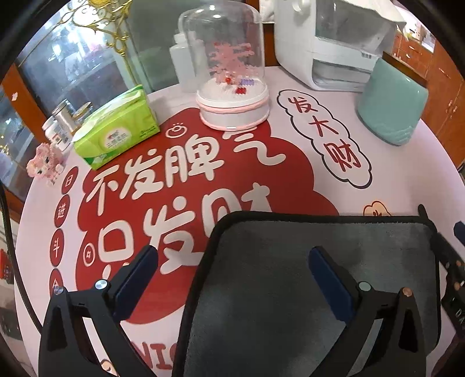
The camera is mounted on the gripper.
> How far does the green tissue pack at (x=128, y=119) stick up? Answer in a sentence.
It stands 6.9 cm high.
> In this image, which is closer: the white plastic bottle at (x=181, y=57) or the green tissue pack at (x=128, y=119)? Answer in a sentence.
That's the green tissue pack.
